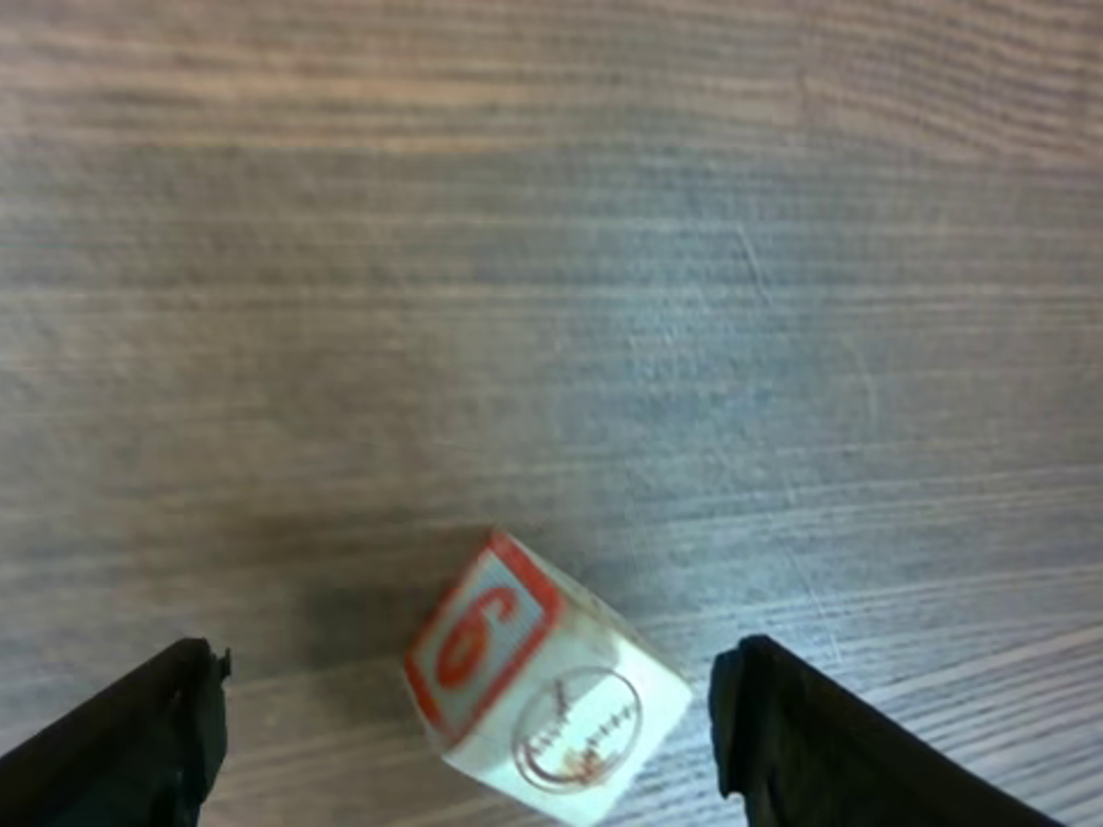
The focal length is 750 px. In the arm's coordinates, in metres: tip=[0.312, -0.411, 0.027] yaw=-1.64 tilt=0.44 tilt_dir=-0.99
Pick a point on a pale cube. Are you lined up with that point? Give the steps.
Pale cube: pixel (548, 683)
Going straight down, the gripper lands at: (405, 579)
Offset right in the picture ≈ 0.013 m
Offset up in the picture ≈ -0.005 m
Picture right, in the arm's axes = (cos(yaw), sin(yaw)) = (cos(-1.64), sin(-1.64)) = (-0.069, -0.998)
Picture up, in the arm's axes = (-sin(yaw), cos(yaw)) = (0.998, -0.069)
Move = offset right × picture right + offset up × picture up = 0.013 × (-0.069, -0.998) + (-0.005) × (0.998, -0.069) = (-0.006, -0.013) m
Target = tip + move = (0.312, -0.411) + (-0.006, -0.013) = (0.306, -0.424) m
Length of the move = √((-0.006)² + (-0.013)²) = 0.014 m
Lined up (within 0.02 m)? 0.014 < 0.02, so yes
